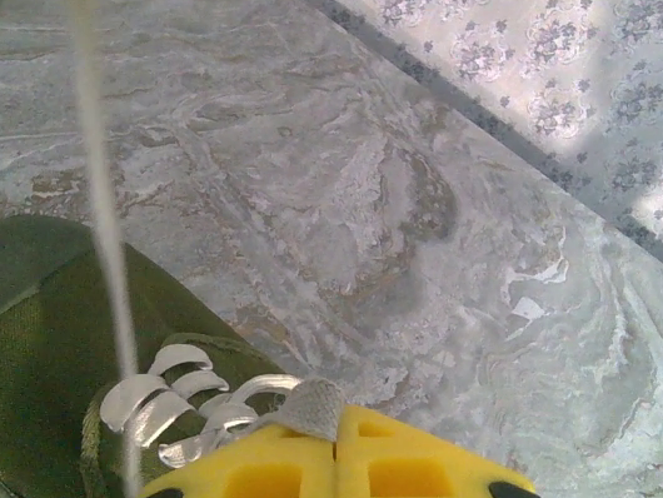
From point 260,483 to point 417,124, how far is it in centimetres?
45.9

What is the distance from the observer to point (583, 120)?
58.1cm

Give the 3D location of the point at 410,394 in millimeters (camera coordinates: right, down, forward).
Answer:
(46, 84, 284)

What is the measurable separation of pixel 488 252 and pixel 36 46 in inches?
14.39

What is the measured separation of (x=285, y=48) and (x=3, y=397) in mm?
398

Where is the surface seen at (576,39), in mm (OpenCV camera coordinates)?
(269, -231, 542)

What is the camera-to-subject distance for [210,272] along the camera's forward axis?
0.897 feet

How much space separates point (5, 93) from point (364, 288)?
0.815 feet

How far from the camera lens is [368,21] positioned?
2.050ft

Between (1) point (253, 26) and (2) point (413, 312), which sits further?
(1) point (253, 26)

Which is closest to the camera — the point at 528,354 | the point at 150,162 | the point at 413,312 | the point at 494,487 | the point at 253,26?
the point at 494,487

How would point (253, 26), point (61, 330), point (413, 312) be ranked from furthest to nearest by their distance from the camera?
point (253, 26) → point (413, 312) → point (61, 330)

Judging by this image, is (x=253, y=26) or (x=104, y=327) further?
(x=253, y=26)

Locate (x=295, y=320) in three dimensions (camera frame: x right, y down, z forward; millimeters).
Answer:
(-20, 41, 279)

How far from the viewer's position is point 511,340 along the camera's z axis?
35.1 centimetres

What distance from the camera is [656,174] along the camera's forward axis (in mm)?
579

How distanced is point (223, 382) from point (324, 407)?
0.313ft

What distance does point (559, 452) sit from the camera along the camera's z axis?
307 millimetres

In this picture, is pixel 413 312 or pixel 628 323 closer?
pixel 413 312

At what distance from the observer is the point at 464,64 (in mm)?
604

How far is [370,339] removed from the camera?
0.967 feet

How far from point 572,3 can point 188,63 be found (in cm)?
41.4

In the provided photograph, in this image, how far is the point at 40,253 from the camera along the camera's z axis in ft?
0.637
